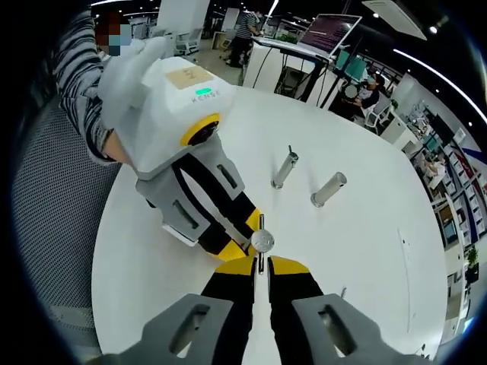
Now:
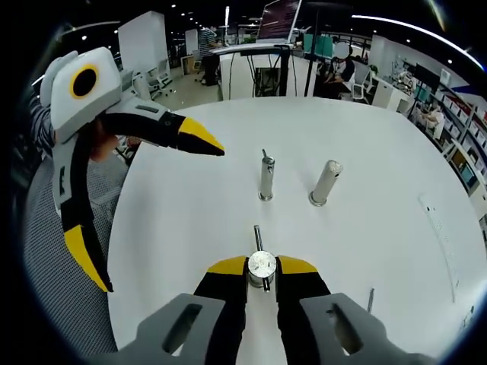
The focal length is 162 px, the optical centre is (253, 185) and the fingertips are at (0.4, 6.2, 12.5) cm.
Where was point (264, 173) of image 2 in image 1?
[285, 165]
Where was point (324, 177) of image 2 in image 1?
[329, 184]
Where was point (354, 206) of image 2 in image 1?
[344, 216]
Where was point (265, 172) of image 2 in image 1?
[286, 164]
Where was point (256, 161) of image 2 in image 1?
[278, 153]
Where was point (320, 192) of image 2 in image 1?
[322, 196]
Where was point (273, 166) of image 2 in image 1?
[295, 161]
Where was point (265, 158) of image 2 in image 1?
[292, 153]
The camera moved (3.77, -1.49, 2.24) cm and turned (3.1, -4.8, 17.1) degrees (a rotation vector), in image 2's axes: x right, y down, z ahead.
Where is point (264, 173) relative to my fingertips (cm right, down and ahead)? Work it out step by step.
In image 1: (285, 165)
Lens distortion: small
With the camera's turn undone = (285, 165) rotated by (-3.1, 4.8, -17.1) degrees = (293, 163)
Disparity in x = 293 - 264 = 29 px
Pixels from centre = 293 - 253 = 40 px
Depth = (focal length * move right - pixels from centre * move ahead) / disparity = (162 * 3.77 - 40 * 2.24) / 29 = (610.74 - 89.6) / 29 = 521.14 / 29 = 18.0 cm
Right of the camera = (x - centre x) * depth / focal length = (264 - 253) * 18.0 / 162 = 1.2 cm
Down from the camera = (y - centre y) * depth / focal length = (173 - 185) * 18.0 / 162 = -1.3 cm
From the fingertips = (right, down, depth) - fingertips = (1.2, -1.3, 18.0) - (0.4, 6.2, 12.5) = (0.8, -7.5, 5.5) cm
Between the fingers? no
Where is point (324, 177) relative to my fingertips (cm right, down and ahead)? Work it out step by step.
In image 1: (329, 184)
Lens distortion: too large to triangulate
Depth ~ 17.3 cm
Right of the camera ~ 8.1 cm
Down from the camera ~ -0.9 cm
From the fingertips = (right, down, depth) - fingertips = (8.1, -0.9, 17.3) - (0.4, 6.2, 12.5) = (7.7, -7.1, 4.8) cm
Between the fingers? no
